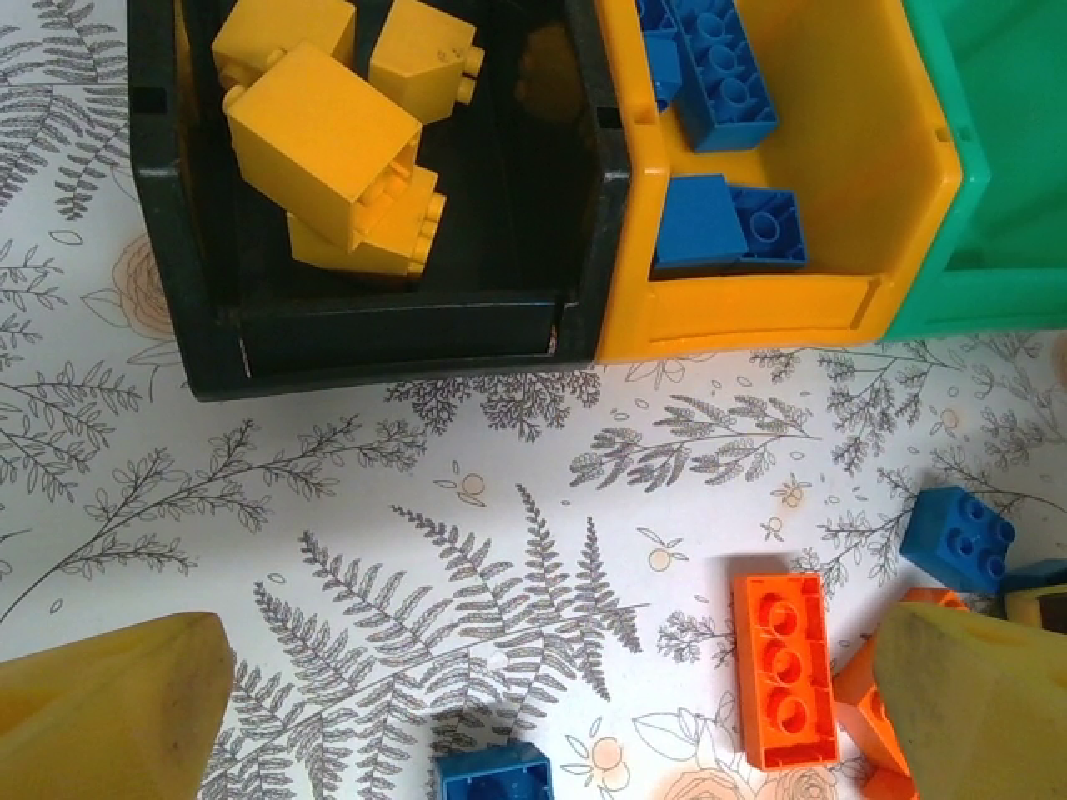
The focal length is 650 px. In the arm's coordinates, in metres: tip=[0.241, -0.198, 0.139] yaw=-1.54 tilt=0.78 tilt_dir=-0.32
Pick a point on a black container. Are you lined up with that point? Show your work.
Black container: at (509, 295)
Going straight down, the gripper lands at: (427, 609)
Error right in the image ≈ 0.016 m
Error up in the image ≈ 0.091 m
Image right, in the arm's axes = (cos(yaw), sin(yaw)) = (cos(-1.54), sin(-1.54)) = (0.031, -1.000)
Image up, in the arm's axes = (-sin(yaw), cos(yaw)) = (1.000, 0.031)
Move = error right × image right + error up × image up = 0.016 × (0.031, -1.000) + 0.091 × (1.000, 0.031) = (0.091, -0.013) m
Goal = tip + move = (0.241, -0.198) + (0.091, -0.013) = (0.332, -0.211) m
Distance to move = √(0.091² + (-0.013)²) = 0.092 m
Lined up (within 0.02 m)? 0.092 ≥ 0.02, so no
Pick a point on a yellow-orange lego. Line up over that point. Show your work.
Yellow-orange lego: at (324, 142)
Going straight down, the gripper lands at: (427, 609)
Error right in the image ≈ -0.039 m
Error up in the image ≈ 0.117 m
Image right, in the arm's axes = (cos(yaw), sin(yaw)) = (cos(-1.54), sin(-1.54)) = (0.031, -1.000)
Image up, in the arm's axes = (-sin(yaw), cos(yaw)) = (1.000, 0.031)
Move = error right × image right + error up × image up = -0.039 × (0.031, -1.000) + 0.117 × (1.000, 0.031) = (0.116, 0.043) m
Goal = tip + move = (0.241, -0.198) + (0.116, 0.043) = (0.357, -0.155) m
Distance to move = √(0.116² + 0.043²) = 0.124 m
Lined up already (within 0.02 m)? 0.124 ≥ 0.02, so no
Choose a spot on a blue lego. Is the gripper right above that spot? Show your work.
Blue lego: at (957, 540)
Going straight down, the gripper lands at: (427, 609)
Error right in the image ≈ 0.201 m
Error up in the image ≈ 0.020 m
Image right, in the arm's axes = (cos(yaw), sin(yaw)) = (cos(-1.54), sin(-1.54)) = (0.031, -1.000)
Image up, in the arm's axes = (-sin(yaw), cos(yaw)) = (1.000, 0.031)
Move = error right × image right + error up × image up = 0.201 × (0.031, -1.000) + 0.020 × (1.000, 0.031) = (0.026, -0.200) m
Goal = tip + move = (0.241, -0.198) + (0.026, -0.200) = (0.267, -0.398) m
Distance to move = √(0.026² + (-0.200)²) = 0.202 m
Lined up (within 0.02 m)? 0.202 ≥ 0.02, so no
